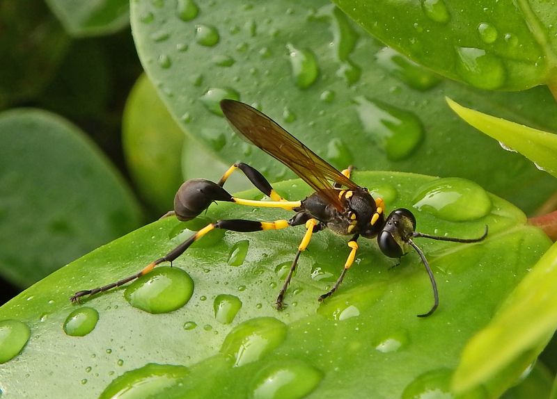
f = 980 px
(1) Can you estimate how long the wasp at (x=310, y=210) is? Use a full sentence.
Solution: In real life, the wasp at (x=310, y=210) is about 2.5 centimetres long.
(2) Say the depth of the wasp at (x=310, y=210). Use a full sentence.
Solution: The camera is separated from the wasp at (x=310, y=210) by 8.1 centimetres.
